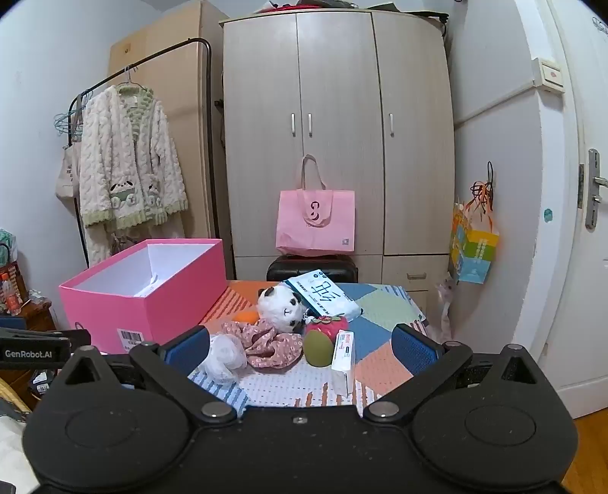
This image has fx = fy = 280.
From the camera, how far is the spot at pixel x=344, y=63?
roughly 1006 millimetres
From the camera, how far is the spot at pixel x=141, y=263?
roughly 577 millimetres
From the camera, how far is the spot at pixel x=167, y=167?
roughly 1179 millimetres
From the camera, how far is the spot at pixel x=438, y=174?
roughly 1130 millimetres
